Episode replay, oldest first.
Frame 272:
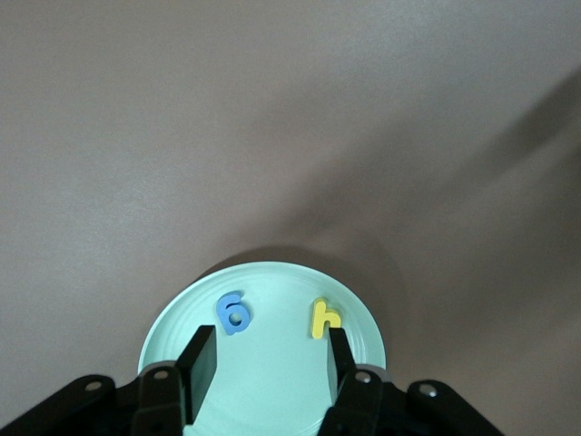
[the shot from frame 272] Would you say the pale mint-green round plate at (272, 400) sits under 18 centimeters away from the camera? No
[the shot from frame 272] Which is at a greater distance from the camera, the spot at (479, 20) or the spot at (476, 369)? The spot at (476, 369) is more distant.
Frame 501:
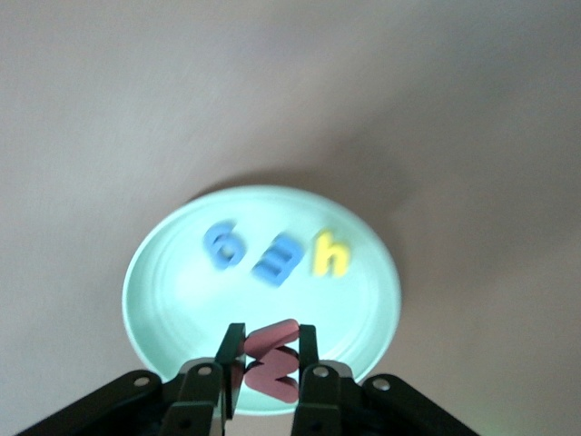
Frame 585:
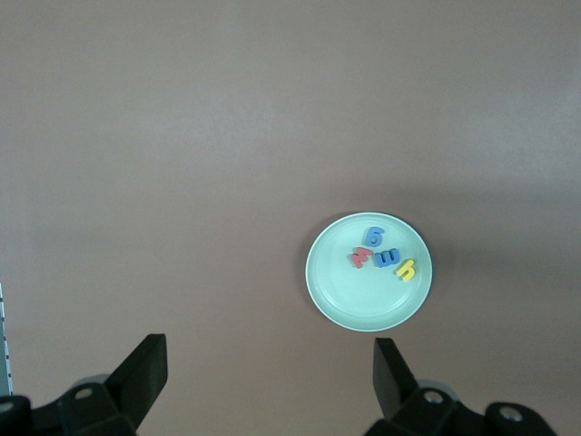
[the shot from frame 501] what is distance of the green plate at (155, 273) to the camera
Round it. Estimated at 26 centimeters.
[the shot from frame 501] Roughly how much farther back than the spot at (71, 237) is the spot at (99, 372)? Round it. By about 5 centimeters.
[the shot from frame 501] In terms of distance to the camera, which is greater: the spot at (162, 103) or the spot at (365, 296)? The spot at (365, 296), it's more distant.
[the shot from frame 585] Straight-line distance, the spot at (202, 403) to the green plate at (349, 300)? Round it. approx 35 centimeters
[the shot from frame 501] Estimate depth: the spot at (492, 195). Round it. Somewhere near 25 centimeters.
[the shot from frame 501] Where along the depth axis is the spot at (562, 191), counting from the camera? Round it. Estimated at 25 centimeters.
